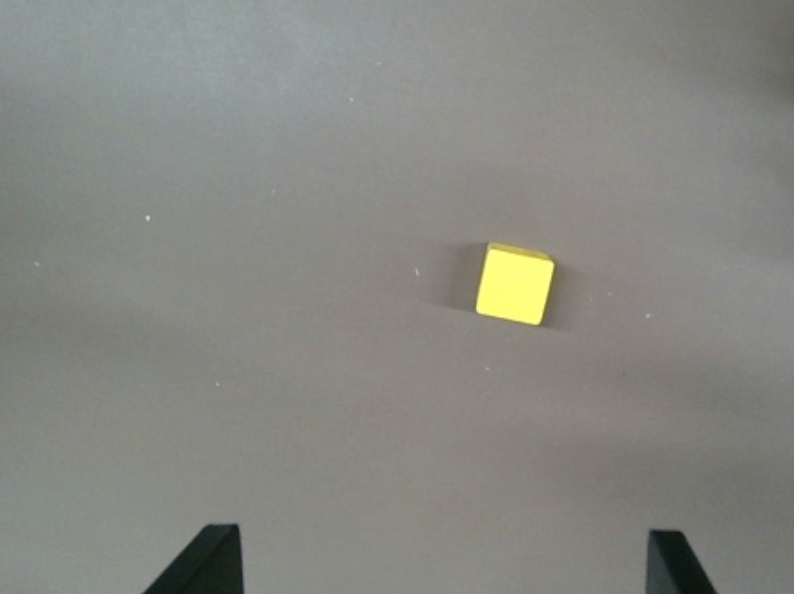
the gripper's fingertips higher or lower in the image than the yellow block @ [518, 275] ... lower
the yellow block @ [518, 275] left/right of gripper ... right
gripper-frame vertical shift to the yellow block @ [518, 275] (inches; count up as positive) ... 1.3
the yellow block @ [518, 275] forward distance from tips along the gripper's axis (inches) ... 14.1
